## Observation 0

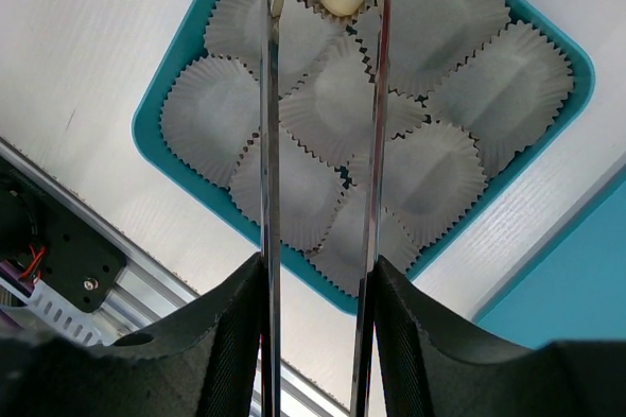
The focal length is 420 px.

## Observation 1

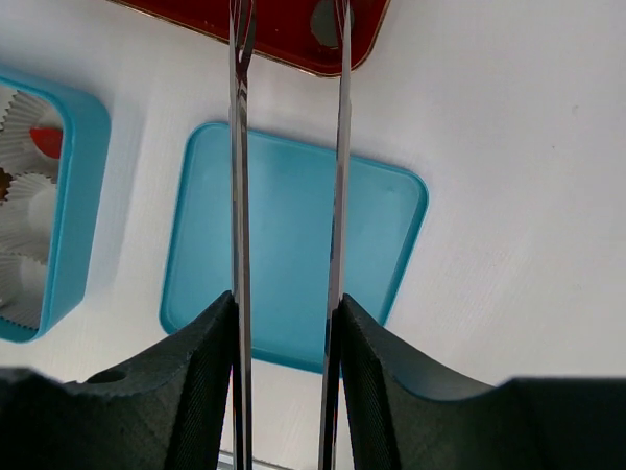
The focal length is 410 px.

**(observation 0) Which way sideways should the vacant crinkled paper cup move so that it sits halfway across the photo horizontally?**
Left

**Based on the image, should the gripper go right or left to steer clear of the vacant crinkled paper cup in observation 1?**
Right

